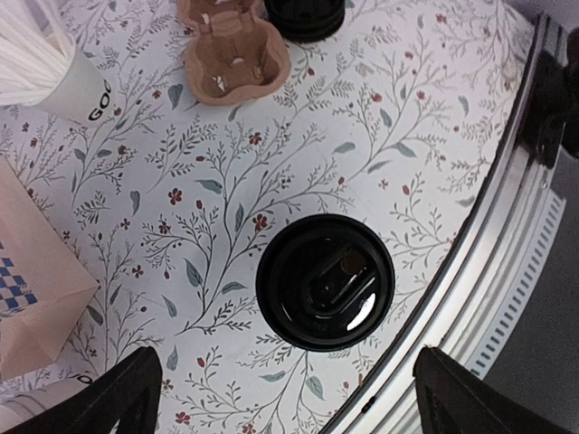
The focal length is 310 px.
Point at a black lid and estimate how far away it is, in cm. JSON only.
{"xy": [324, 287], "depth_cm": 17.7}
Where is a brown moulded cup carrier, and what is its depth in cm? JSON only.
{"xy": [238, 62], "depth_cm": 32.4}
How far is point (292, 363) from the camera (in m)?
0.292
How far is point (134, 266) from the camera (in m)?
0.307
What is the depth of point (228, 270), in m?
0.304
